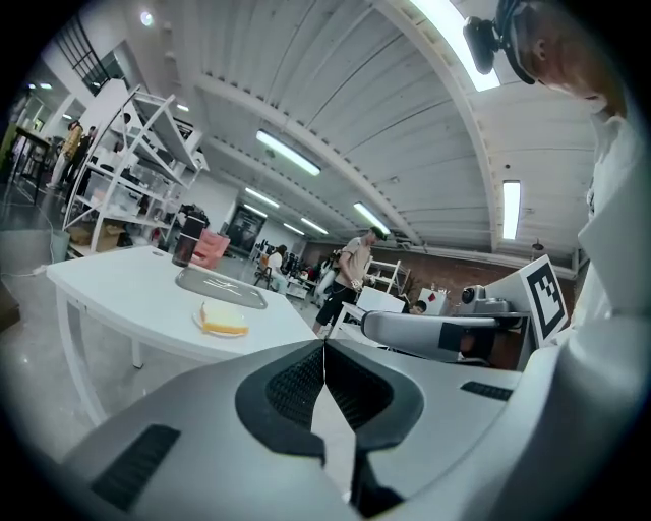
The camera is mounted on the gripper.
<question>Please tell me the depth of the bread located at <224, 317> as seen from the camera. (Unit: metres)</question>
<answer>0.331 m</answer>
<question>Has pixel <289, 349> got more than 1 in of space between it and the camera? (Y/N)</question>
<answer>Y</answer>
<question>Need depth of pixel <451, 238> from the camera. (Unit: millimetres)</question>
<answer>3071 mm</answer>
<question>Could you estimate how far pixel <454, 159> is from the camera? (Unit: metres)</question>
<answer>1.411 m</answer>
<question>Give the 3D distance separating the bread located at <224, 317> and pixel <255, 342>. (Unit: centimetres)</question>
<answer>10.2 cm</answer>
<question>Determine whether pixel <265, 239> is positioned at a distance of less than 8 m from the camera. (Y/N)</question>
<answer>Y</answer>
